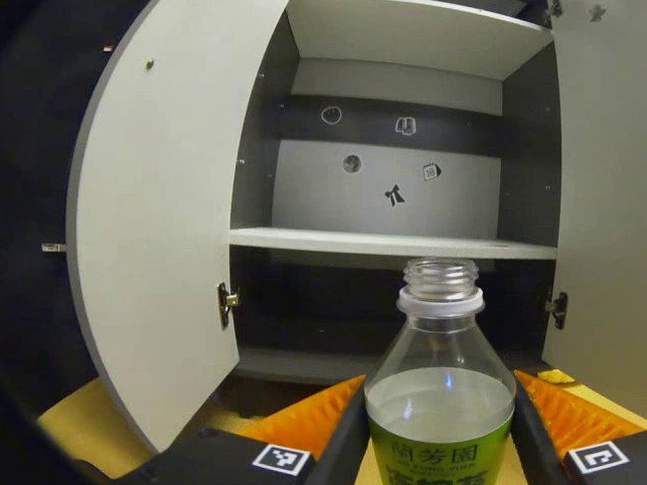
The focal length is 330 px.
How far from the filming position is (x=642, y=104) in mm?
186

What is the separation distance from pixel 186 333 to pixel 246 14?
1.320 feet

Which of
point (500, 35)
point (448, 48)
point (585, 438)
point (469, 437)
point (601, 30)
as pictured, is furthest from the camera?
point (448, 48)

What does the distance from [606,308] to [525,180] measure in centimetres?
34.2

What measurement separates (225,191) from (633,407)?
0.564 meters

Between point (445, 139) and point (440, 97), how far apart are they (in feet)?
0.394

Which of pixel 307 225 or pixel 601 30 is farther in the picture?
pixel 307 225

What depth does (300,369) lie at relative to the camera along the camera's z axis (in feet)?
1.416

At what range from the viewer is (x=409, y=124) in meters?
0.638

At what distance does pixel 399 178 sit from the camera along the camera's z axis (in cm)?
65.2

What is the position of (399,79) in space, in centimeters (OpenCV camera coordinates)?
(14.6, -41.9, 63.3)

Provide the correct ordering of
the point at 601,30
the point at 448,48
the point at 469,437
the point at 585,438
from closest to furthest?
the point at 585,438
the point at 469,437
the point at 601,30
the point at 448,48

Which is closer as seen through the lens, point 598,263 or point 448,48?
point 598,263

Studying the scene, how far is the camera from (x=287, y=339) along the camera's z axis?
0.539 m

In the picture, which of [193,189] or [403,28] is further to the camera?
[403,28]

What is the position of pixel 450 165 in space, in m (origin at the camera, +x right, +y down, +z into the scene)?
(0.267, -0.191, 0.636)

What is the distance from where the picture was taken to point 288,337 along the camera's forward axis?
551 millimetres

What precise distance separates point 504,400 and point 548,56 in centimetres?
63.9

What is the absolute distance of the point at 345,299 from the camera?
2.177 ft

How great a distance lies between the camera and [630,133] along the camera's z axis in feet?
0.700

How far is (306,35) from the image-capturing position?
1.785ft

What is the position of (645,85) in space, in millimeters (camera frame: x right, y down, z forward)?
(328, -203, 173)

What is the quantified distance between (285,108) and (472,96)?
43.1cm
